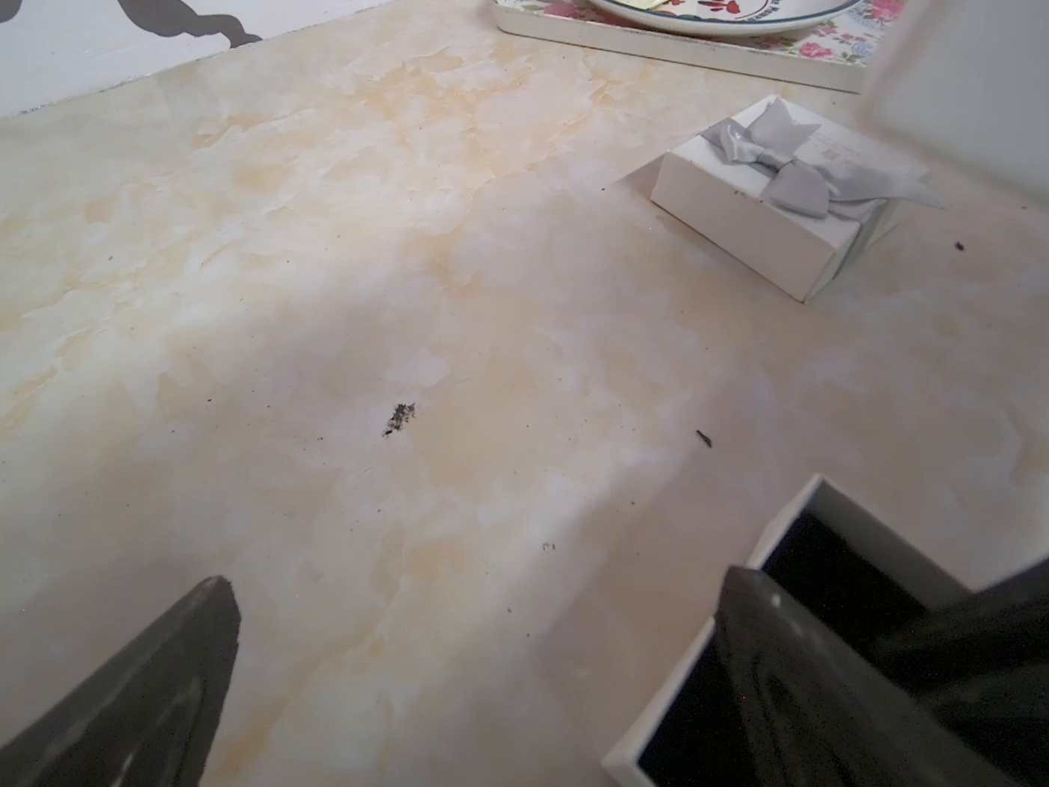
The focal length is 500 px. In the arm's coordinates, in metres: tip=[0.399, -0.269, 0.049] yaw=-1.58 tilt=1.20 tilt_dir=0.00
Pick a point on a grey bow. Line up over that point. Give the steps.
Grey bow: at (812, 189)
Going straight down, the gripper lands at: (476, 649)
Offset right in the image ≈ 0.132 m
Offset up in the image ≈ 0.138 m
Image right, in the arm's axes = (cos(yaw), sin(yaw)) = (cos(-1.58), sin(-1.58)) = (-0.009, -1.000)
Image up, in the arm's axes = (-sin(yaw), cos(yaw)) = (1.000, -0.009)
Move = offset right * image right + offset up * image up = 0.132 * (-0.009, -1.000) + 0.138 * (1.000, -0.009) = (0.137, -0.133) m
Goal = tip + move = (0.399, -0.269) + (0.137, -0.133) = (0.536, -0.402) m
Length of the move = sqrt(0.137^2 + (-0.133)^2) = 0.191 m
Lined up before moving (within 0.02 m)? 0.191 >= 0.02, so no
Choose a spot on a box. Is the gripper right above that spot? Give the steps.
Box: at (797, 249)
Going straight down, the gripper lands at: (476, 649)
Offset right in the image ≈ 0.121 m
Offset up in the image ≈ 0.117 m
Image right, in the arm's axes = (cos(yaw), sin(yaw)) = (cos(-1.58), sin(-1.58)) = (-0.009, -1.000)
Image up, in the arm's axes = (-sin(yaw), cos(yaw)) = (1.000, -0.009)
Move = offset right * image right + offset up * image up = 0.121 * (-0.009, -1.000) + 0.117 * (1.000, -0.009) = (0.116, -0.122) m
Goal = tip + move = (0.399, -0.269) + (0.116, -0.122) = (0.515, -0.391) m
Length of the move = sqrt(0.116^2 + (-0.122)^2) = 0.168 m
Lined up (within 0.02 m)? 0.168 >= 0.02, so no
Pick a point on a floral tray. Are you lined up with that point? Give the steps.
Floral tray: at (822, 55)
Going straight down, the gripper lands at: (476, 649)
Offset right in the image ≈ 0.217 m
Offset up in the image ≈ 0.295 m
Image right, in the arm's axes = (cos(yaw), sin(yaw)) = (cos(-1.58), sin(-1.58)) = (-0.009, -1.000)
Image up, in the arm's axes = (-sin(yaw), cos(yaw)) = (1.000, -0.009)
Move = offset right * image right + offset up * image up = 0.217 * (-0.009, -1.000) + 0.295 * (1.000, -0.009) = (0.293, -0.220) m
Goal = tip + move = (0.399, -0.269) + (0.293, -0.220) = (0.692, -0.489) m
Length of the move = sqrt(0.293^2 + (-0.220)^2) = 0.366 m
Lined up (within 0.02 m)? 0.366 >= 0.02, so no
